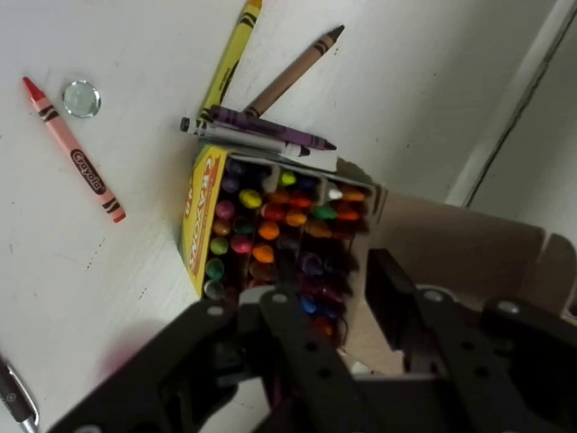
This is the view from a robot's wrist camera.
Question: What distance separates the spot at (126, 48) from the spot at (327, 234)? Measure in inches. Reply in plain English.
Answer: distance from the spot at (126, 48) to the spot at (327, 234) is roughly 6.2 inches

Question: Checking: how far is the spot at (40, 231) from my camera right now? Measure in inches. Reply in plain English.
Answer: Looking through the camera, the spot at (40, 231) is about 9.7 inches away.

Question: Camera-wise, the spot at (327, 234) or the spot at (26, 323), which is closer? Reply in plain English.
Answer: Of the spot at (26, 323) and the spot at (327, 234), the one nearer the lens is the spot at (327, 234).

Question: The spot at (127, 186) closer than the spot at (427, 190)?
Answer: Yep.

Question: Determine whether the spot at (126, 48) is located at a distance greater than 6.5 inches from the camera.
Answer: Yep.

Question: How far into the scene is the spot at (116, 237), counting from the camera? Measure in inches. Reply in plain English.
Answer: From the viewpoint of this photo, the spot at (116, 237) is 10.4 inches away.

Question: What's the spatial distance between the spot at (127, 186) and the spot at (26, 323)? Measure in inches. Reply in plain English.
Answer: The actual distance between the spot at (127, 186) and the spot at (26, 323) is close to 4.1 inches.

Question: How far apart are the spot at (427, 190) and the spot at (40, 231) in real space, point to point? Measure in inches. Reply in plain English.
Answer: A straight line from the spot at (427, 190) to the spot at (40, 231) would be 10.5 inches long.

